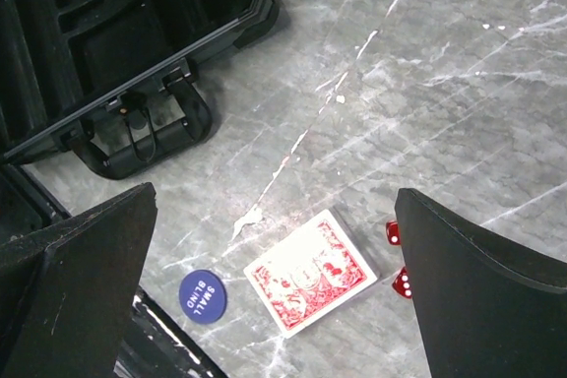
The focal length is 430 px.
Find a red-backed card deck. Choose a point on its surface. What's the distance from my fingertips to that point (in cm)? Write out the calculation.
Where the fingertips would meet: pixel (273, 195), depth ≈ 14.9 cm
Red-backed card deck: pixel (312, 272), depth ≈ 33.5 cm
Ahead = object depth - fingertip depth = 33.5 - 14.9 = 18.6 cm
Right of the fingertips ≈ 2.3 cm
Down from the fingertips ≈ 8.4 cm
Straight-line distance = √(ahead² + right² + down²) = √(18.6² + 2.3² + 8.4²) = 20.5 cm
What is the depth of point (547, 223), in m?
0.299
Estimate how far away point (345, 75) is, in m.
0.352
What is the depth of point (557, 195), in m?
0.298
